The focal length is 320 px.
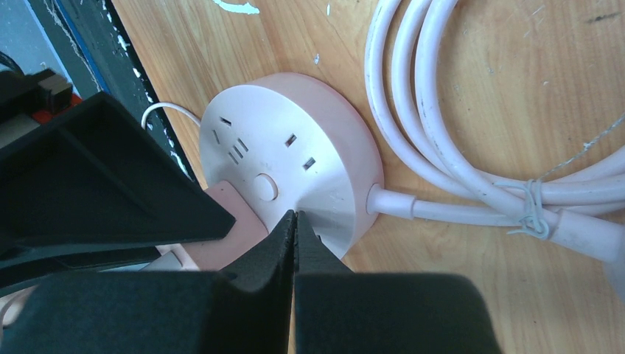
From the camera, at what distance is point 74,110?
0.117 m

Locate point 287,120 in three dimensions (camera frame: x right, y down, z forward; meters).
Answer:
(-0.009, -0.022, 0.130)

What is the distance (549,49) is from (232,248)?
145mm

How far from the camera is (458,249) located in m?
0.142

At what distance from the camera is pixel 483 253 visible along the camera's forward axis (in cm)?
13.6

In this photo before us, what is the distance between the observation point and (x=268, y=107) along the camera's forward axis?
0.434ft

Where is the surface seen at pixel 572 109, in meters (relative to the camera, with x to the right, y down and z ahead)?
(0.082, -0.021, 0.098)

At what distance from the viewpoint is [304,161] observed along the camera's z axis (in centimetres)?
13.4

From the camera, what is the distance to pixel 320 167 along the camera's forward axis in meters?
0.130

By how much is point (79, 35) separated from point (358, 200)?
0.284 metres

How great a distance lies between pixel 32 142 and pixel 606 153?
0.184 m

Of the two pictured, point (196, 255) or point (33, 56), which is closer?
point (196, 255)

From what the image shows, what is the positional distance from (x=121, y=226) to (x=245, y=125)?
65 mm

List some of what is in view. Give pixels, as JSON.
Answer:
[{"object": "coiled white cord", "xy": [442, 125]}]

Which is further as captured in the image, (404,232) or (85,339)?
(404,232)

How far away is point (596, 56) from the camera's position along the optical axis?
0.090 metres

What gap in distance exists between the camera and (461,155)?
0.114 metres

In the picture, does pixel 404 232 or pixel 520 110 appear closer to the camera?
pixel 520 110
